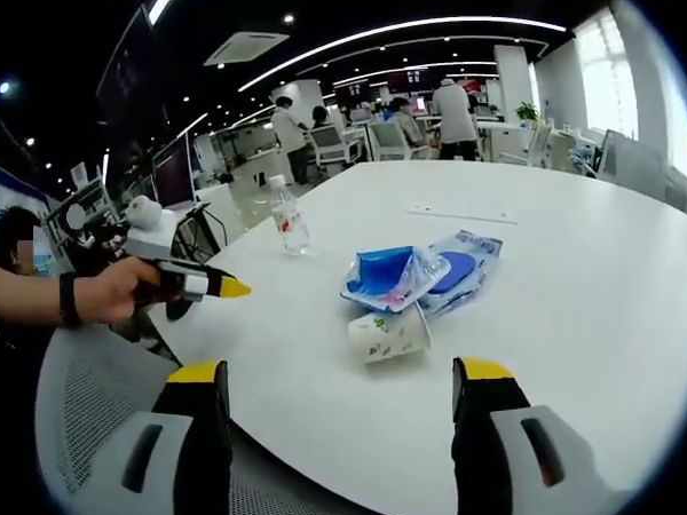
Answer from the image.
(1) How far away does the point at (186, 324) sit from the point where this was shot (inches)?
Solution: Roughly 15.4in from the viewpoint.
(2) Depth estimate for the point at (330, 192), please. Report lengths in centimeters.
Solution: Maybe 85.7cm.
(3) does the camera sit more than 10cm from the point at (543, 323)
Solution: yes
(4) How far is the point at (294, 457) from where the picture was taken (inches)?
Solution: 7.0in from the camera.
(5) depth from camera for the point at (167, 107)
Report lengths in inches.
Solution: The camera is 127.0in from the point at (167, 107).
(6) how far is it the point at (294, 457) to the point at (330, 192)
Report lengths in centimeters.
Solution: My estimate is 80.6cm.
